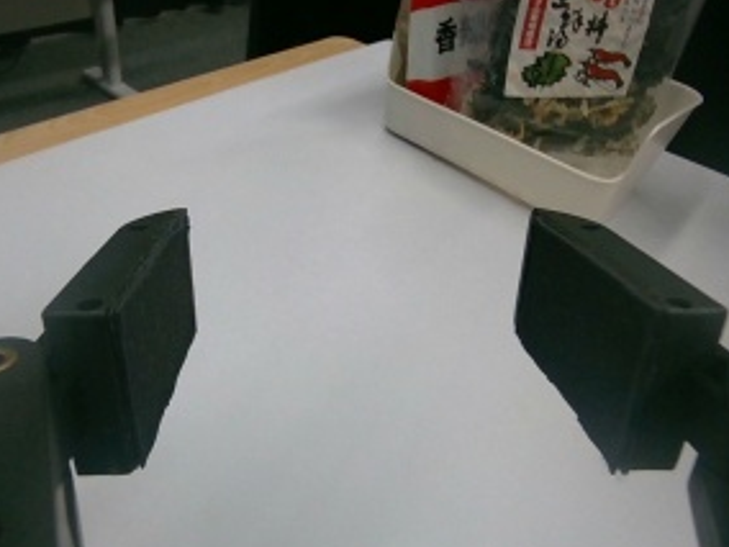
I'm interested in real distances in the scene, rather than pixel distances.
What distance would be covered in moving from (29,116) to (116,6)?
0.812 meters

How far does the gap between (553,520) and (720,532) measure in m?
0.220

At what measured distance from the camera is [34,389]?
0.063m

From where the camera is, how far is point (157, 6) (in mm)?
2317

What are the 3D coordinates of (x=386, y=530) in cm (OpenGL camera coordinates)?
(0.9, -11.4, -24.7)

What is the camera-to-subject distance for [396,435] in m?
0.286

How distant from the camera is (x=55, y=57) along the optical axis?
196.6cm

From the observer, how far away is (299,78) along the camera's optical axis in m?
0.595

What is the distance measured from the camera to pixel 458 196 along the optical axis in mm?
470

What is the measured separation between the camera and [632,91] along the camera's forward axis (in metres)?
0.457

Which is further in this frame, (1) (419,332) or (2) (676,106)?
(2) (676,106)

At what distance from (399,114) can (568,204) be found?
16.7cm

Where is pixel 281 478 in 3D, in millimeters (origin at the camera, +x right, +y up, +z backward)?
(-39, -95, -255)

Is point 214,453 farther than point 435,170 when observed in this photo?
No

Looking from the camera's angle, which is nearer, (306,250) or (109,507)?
(109,507)

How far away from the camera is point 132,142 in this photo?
1.462 ft

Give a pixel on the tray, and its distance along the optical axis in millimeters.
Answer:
[550, 160], 432 millimeters

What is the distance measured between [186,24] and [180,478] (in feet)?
8.396
